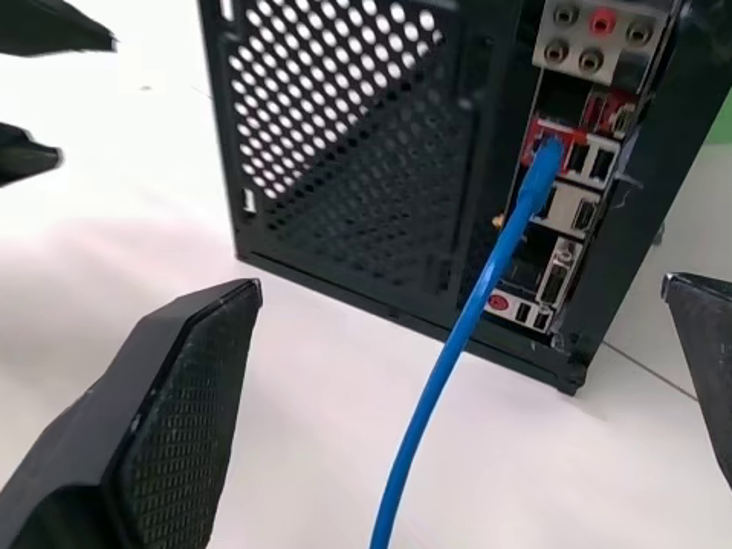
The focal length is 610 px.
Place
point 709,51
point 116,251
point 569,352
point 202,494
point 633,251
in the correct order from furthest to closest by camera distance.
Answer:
1. point 116,251
2. point 569,352
3. point 633,251
4. point 709,51
5. point 202,494

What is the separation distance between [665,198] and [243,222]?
205 mm

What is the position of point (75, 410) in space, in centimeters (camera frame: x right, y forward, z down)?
(-3.1, 6.7, 1.5)

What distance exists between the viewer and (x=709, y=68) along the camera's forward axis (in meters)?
0.168

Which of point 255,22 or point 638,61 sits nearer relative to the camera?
point 638,61

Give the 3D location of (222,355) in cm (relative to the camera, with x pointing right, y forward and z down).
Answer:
(-2.0, 8.7, 1.1)

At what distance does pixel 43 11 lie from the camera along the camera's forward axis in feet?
0.716

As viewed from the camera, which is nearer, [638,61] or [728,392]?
[728,392]

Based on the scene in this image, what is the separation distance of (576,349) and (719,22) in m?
0.155

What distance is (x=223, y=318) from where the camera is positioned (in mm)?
88

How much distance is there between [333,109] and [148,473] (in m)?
0.198

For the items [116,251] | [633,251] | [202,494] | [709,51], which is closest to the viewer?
[202,494]

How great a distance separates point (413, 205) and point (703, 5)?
0.132 meters

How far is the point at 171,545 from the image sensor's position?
0.229 feet

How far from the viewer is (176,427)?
7.0 cm

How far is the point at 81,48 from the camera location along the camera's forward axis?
230mm

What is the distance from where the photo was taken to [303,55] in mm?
231

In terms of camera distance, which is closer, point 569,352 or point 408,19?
point 408,19

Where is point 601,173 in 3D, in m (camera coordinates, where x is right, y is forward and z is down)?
(0.084, 0.208, -0.036)

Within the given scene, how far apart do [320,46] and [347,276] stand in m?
0.123

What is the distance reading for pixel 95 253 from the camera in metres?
0.342

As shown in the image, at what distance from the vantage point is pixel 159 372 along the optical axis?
0.070 m

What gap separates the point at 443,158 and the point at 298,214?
91mm
